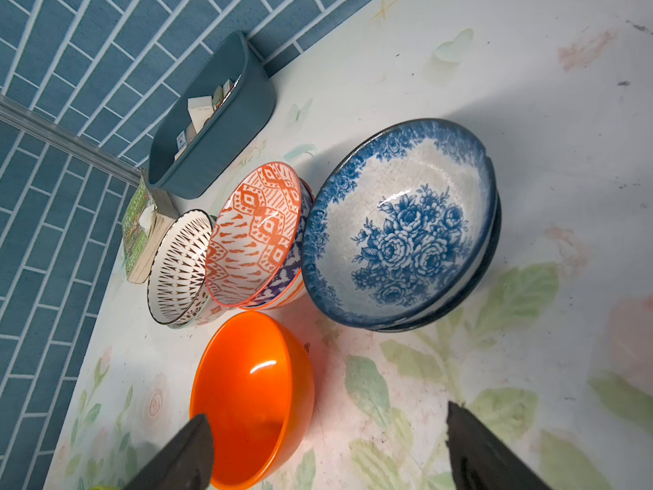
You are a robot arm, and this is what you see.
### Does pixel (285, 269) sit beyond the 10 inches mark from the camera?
No

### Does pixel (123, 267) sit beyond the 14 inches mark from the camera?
Yes

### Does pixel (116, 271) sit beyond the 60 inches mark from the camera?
No

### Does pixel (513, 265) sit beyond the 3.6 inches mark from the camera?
Yes

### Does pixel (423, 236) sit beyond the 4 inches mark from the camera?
Yes

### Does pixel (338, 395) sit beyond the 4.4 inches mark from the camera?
Yes

